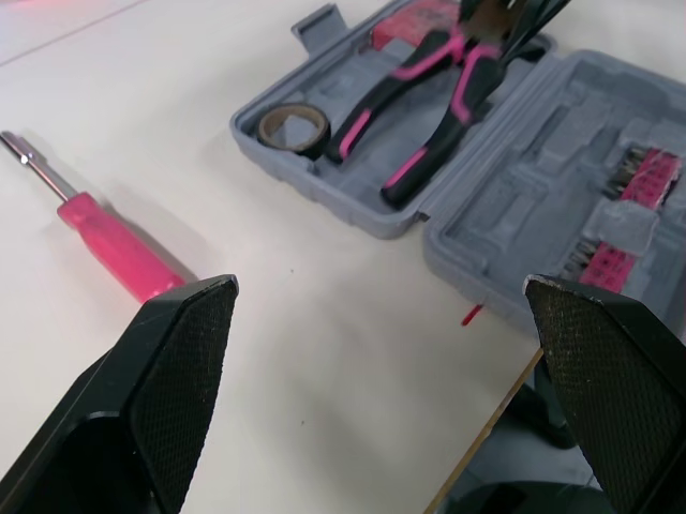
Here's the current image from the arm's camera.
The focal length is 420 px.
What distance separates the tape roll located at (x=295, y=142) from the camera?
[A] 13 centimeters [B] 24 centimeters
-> [B]
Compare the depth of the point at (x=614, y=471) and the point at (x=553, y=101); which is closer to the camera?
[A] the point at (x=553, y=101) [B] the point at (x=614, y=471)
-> [B]
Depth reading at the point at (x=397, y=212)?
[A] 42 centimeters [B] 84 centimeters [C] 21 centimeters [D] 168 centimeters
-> [C]
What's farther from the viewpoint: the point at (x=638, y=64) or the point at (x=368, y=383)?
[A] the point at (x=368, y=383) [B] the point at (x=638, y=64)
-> [B]
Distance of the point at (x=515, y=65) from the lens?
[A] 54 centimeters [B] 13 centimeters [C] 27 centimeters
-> [C]
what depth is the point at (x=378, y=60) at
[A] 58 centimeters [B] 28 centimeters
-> [B]
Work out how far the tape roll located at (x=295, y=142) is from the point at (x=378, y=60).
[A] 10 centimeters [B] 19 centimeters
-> [A]
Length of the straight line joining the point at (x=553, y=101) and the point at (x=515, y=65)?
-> 4 centimeters
